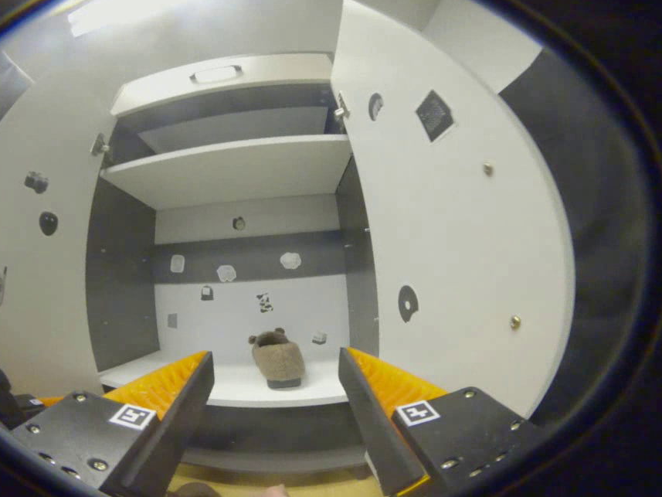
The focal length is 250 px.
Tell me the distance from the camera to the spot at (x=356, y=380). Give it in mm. 113 millimeters.
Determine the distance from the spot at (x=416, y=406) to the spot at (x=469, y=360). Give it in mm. 101 millimeters.
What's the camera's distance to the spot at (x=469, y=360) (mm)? 142 millimeters.
